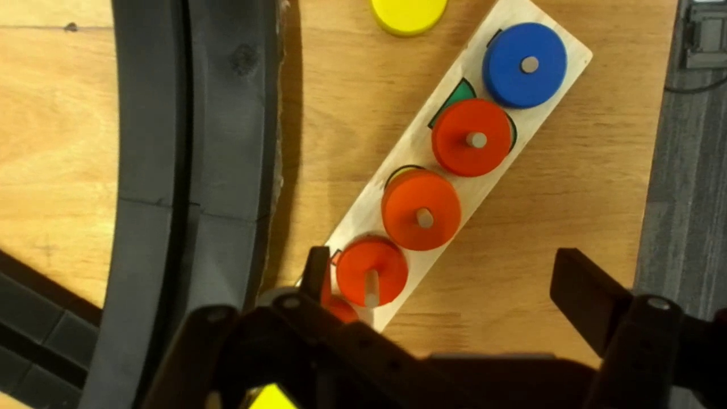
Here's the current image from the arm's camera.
quick check: the surface at (114, 349) or the surface at (551, 371) closer to cam?
Answer: the surface at (551, 371)
please estimate depth for the surface at (681, 97)
In centimeters, please.
Answer: 111.4 centimetres
i need the depth for the surface at (677, 233)
In centimeters, please.
Answer: 119.3 centimetres
For this image, determine the depth of the surface at (76, 282). In centimeters, please.
Answer: 23.2 centimetres
